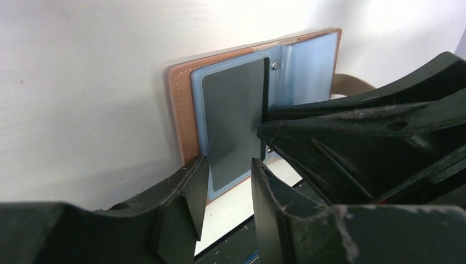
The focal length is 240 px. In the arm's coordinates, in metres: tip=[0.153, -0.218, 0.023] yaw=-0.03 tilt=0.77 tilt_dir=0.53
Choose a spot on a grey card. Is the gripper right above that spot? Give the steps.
Grey card: at (233, 121)
Spot straight below the gripper: (217, 152)
Offset right in the picture ≈ 0.014 m
Offset up in the picture ≈ 0.018 m
Picture right, in the arm's axes = (cos(yaw), sin(yaw)) = (cos(-0.03), sin(-0.03)) = (1.000, -0.030)
Picture up, in the arm's axes = (-sin(yaw), cos(yaw)) = (0.030, 1.000)
Move = offset right × picture right + offset up × picture up = 0.014 × (1.000, -0.030) + 0.018 × (0.030, 1.000) = (0.015, 0.018) m
New position = tip + move = (0.153, -0.218) + (0.015, 0.018) = (0.168, -0.200) m
Distance to move = √(0.015² + 0.018²) = 0.023 m
Lined up (within 0.02 m)? 0.023 ≥ 0.02, so no
